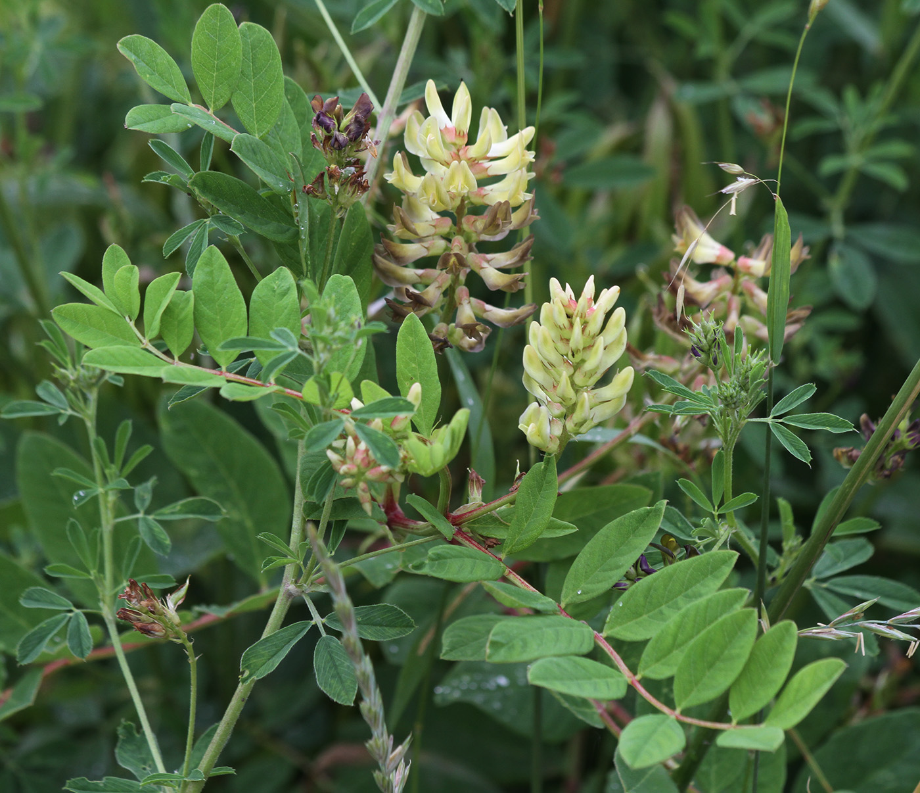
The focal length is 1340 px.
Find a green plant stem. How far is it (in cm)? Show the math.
Location: (112, 585)
Opposite edges: (89, 397), (161, 772)
Apparent size = √((161 - 89)² + (772 - 397)²) = 382 px
Physical size ≈ 8.0 cm
Depth = focal length × physical size / apparent size = 1340 × 8.0 / 382 = 28.1 cm
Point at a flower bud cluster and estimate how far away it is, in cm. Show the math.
Location: (466, 227)
Opposite edges: (451, 344), (464, 85)
Apparent size = √((464 - 451)² + (344 - 85)²) = 259 px
Physical size ≈ 5.2 cm
Depth = focal length × physical size / apparent size = 1340 × 5.2 / 259 = 26.9 cm
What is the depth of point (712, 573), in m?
0.243
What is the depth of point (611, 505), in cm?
30.0
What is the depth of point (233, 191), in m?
0.268
